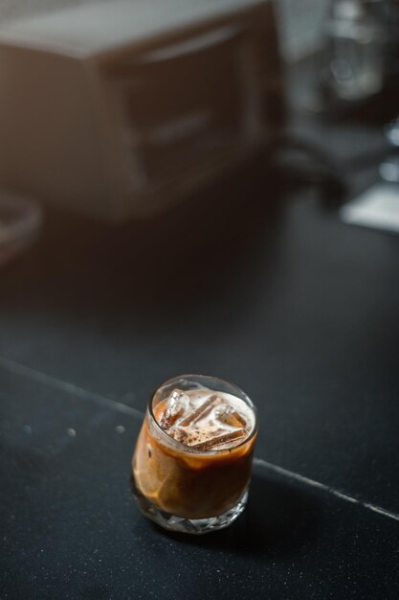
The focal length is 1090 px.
width of the glass rim seen at [185, 446] in scene: 8 cm
the iced coffee drink seen at [195, 454] width (real): 9 cm
the iced coffee drink seen at [195, 454] depth estimate: 78 cm
the glass base seen at [189, 522] z distance from camera: 82 cm
